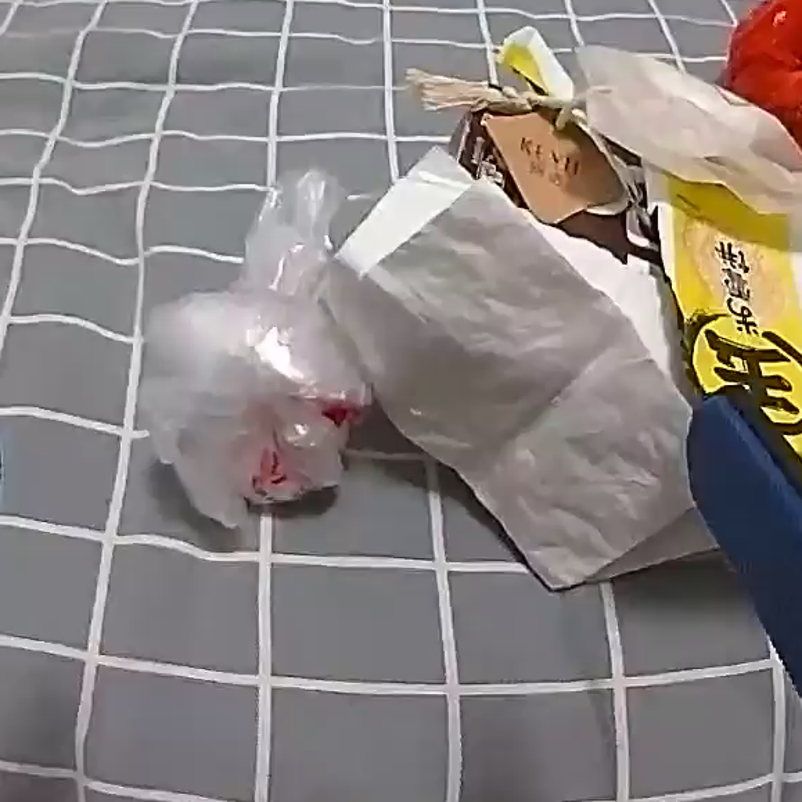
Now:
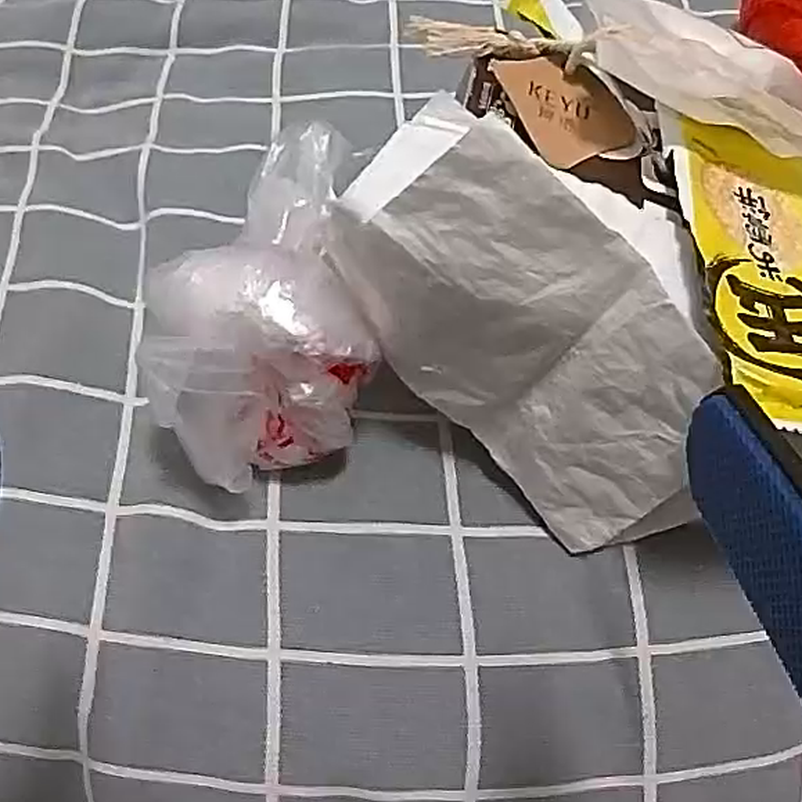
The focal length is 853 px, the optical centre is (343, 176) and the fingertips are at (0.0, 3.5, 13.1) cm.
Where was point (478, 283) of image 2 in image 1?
[469, 335]
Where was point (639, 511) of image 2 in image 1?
[616, 552]
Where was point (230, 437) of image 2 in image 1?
[226, 472]
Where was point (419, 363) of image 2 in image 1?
[408, 407]
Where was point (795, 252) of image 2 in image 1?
[772, 306]
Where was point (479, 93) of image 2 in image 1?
[472, 148]
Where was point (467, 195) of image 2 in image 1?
[460, 254]
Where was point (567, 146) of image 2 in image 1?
[555, 200]
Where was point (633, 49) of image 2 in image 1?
[623, 109]
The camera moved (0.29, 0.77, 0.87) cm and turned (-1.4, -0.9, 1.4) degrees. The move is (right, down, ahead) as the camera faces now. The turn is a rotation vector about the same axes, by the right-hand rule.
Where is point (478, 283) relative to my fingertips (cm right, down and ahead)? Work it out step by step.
In image 1: (469, 335)
Lens distortion: small
Corrected for the turn = (469, 335) rotated by (1.4, 0.9, -1.4) degrees = (486, 311)
Parallax in y = 311 − 283 = 28 px
Pixels from centre = 311 − 176 = 135 px
Depth = (focal length × move down − pixels from centre × move ahead) / parallax = (853 × 0.77 − 135 × 0.87) / 28 = (656.81 − 117.45) / 28 = 539.36 / 28 = 19.3 cm
Right of the camera = (x − centre x) × depth / focal length = (478 − 343) × 19.3 / 853 = 3.1 cm
Down from the camera = (y − centre y) × depth / focal length = (283 − 176) × 19.3 / 853 = 2.4 cm
Offset = (right, down, depth) − fingertips = (3.1, 2.4, 19.3) − (0.0, 3.5, 13.1) = (3.1, -1.1, 6.2) cm
Between the fingers? no
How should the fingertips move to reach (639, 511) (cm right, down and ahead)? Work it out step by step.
In image 1: (616, 552)
Lens distortion: too large to triangulate
Estimated depth ≈ 19.7 cm
Right of the camera ≈ 7.6 cm
Down from the camera ≈ 8.6 cm
Offset = (right, down, depth) − fingertips = (7.6, 8.6, 19.7) − (0.0, 3.5, 13.1) = (7.6, 5.1, 6.6) cm
Between the fingers? no
